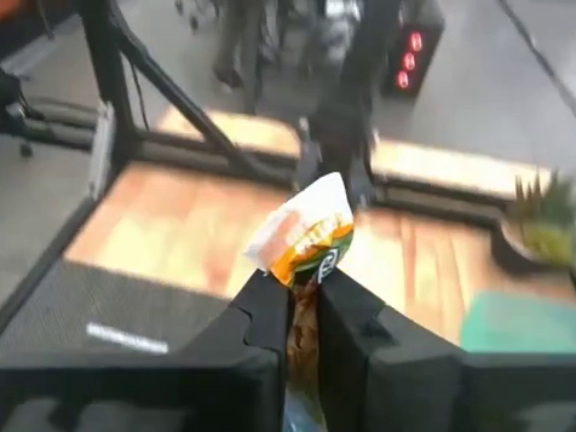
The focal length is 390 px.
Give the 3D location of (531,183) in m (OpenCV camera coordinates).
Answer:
(0.341, -0.046, 0.577)

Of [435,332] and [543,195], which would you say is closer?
[435,332]

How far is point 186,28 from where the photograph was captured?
9.993 ft

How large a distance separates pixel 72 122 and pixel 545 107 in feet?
9.713

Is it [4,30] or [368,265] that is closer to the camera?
[368,265]

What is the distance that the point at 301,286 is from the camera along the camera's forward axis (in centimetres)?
8.9

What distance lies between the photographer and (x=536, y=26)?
12.062ft

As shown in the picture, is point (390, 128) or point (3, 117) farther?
point (390, 128)

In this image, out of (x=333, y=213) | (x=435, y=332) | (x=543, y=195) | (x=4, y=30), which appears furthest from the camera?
(x=4, y=30)

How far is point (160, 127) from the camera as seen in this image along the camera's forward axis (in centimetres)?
71.1

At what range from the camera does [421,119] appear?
247.0cm

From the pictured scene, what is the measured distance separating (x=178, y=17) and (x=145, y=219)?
124.29 inches

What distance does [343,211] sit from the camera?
90 millimetres

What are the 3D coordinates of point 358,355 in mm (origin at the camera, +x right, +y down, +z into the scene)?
(11, 23, 65)

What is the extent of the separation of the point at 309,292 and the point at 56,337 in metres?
0.467

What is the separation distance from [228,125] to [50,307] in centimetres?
45.3

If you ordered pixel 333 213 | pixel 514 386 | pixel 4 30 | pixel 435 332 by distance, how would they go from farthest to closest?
pixel 4 30
pixel 435 332
pixel 333 213
pixel 514 386

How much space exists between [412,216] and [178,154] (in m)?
0.406

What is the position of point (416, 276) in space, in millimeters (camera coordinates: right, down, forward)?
(180, 85, 568)

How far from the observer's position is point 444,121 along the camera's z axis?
8.108ft

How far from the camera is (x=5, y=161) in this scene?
1792 millimetres

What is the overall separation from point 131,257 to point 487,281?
502 millimetres

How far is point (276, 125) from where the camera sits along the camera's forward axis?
2.552 ft
